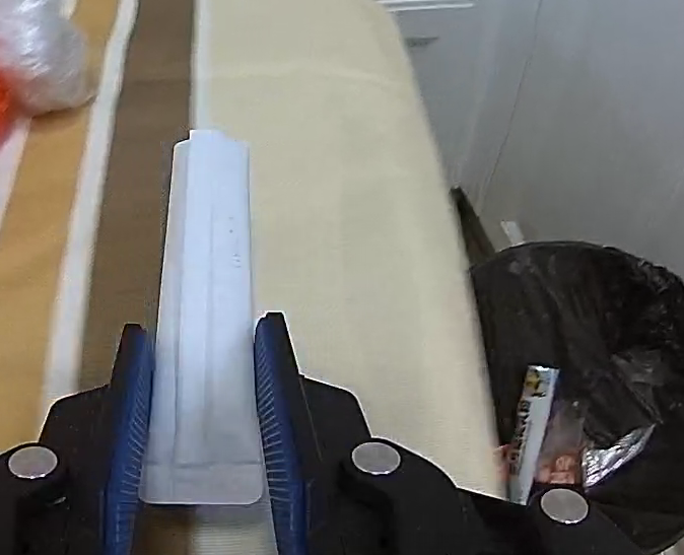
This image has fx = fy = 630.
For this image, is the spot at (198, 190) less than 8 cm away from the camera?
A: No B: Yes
A: No
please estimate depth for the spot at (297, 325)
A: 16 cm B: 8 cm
A: 16 cm
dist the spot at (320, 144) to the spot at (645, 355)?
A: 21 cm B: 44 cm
B: 44 cm
